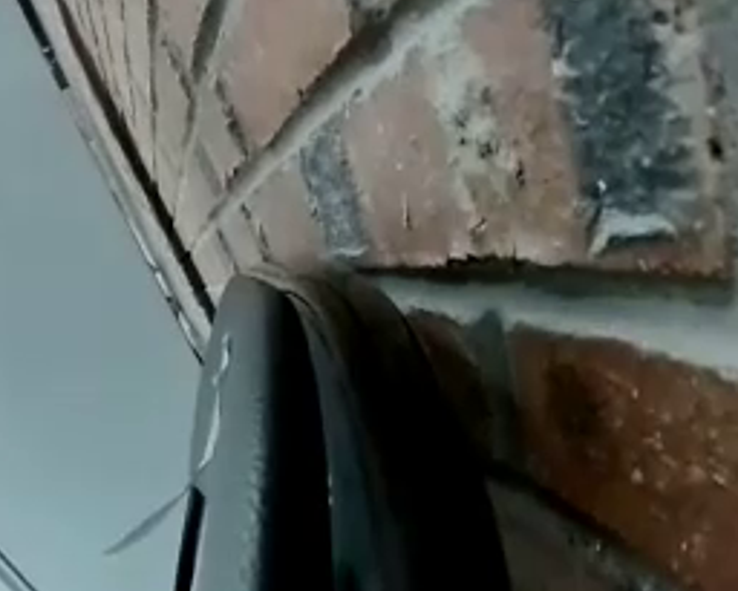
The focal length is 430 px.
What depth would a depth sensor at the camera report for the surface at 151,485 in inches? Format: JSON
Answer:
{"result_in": 24.0}
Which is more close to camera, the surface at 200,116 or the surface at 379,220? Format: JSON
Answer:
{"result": "surface at 379,220"}
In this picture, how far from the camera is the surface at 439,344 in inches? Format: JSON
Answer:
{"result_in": 4.9}
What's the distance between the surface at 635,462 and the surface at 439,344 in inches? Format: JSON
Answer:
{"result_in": 2.5}
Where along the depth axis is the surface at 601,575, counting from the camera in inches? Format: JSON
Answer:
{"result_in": 3.4}
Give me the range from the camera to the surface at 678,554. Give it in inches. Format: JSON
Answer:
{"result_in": 2.5}
